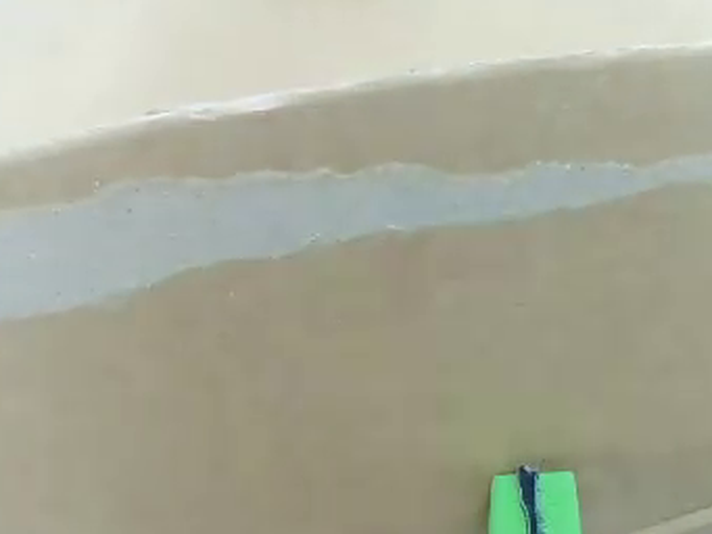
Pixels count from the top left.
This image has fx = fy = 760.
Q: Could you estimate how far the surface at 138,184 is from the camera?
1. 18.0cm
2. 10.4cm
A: 2.
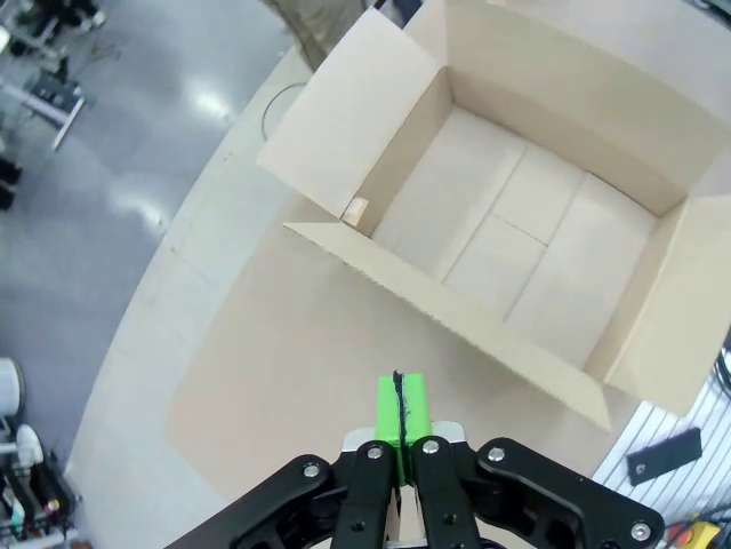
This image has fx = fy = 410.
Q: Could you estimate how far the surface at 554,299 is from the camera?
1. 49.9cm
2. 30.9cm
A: 1.
